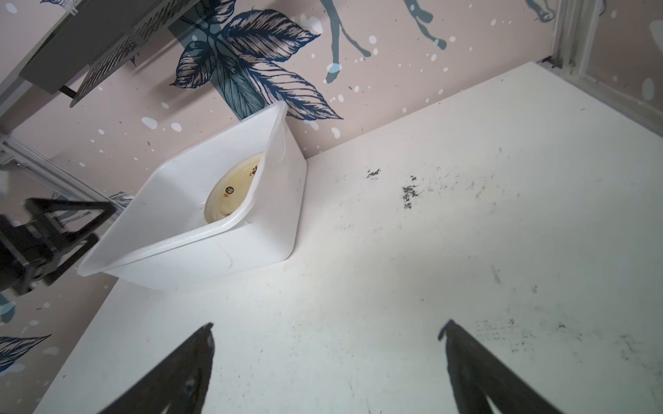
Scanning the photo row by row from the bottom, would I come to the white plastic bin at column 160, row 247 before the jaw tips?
No.

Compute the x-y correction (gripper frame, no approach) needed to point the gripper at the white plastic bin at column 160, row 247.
In the end effector's frame, pointing the fingers straight at the white plastic bin at column 160, row 247 calls for a shift of 24.3 centimeters to the left and 11.7 centimeters down.

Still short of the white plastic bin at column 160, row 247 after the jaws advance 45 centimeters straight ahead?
No

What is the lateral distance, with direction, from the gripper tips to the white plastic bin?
The sideways correction needed to align the end effector with the white plastic bin is 24.3 centimeters to the left.

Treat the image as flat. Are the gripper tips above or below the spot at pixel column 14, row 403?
The gripper tips appear above the spot at pixel column 14, row 403 in the image.

